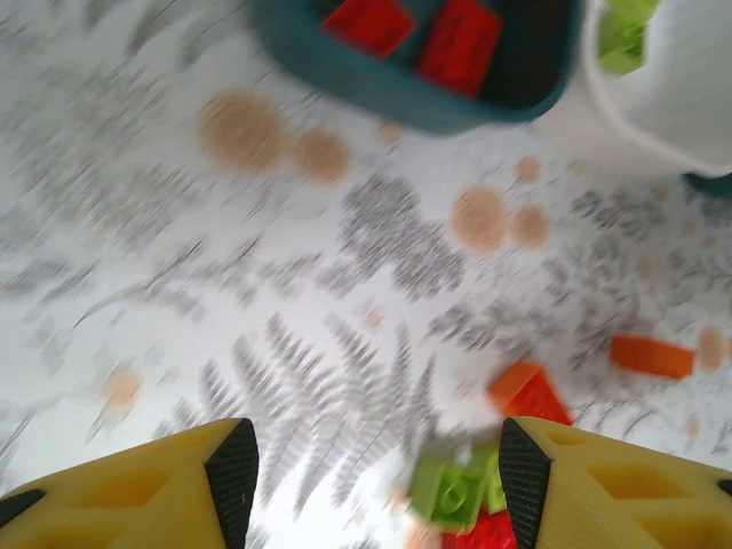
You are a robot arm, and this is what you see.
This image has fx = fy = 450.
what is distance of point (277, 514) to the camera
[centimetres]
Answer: From the lens, point (277, 514) is about 22 cm away.
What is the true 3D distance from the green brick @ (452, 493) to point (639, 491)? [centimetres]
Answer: distance from the green brick @ (452, 493) to point (639, 491) is roughly 19 cm
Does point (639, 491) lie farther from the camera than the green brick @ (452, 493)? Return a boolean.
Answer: false
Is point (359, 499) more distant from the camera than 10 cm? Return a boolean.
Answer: true
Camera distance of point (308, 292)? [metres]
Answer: Looking through the camera, point (308, 292) is about 0.23 m away.
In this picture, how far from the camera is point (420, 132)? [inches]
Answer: The depth of point (420, 132) is 10 in.
